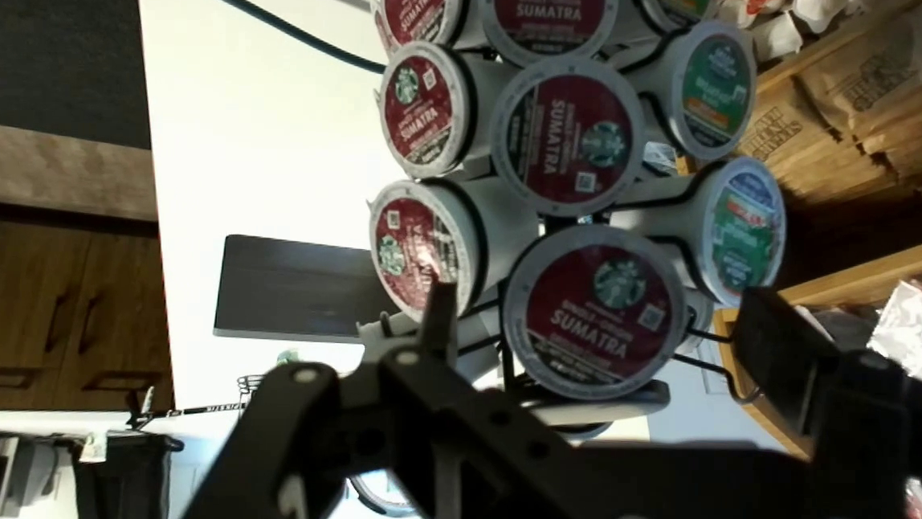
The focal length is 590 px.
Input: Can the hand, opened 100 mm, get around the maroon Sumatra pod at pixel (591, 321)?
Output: Yes.
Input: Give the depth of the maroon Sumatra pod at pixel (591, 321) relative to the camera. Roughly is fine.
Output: About 160 mm.
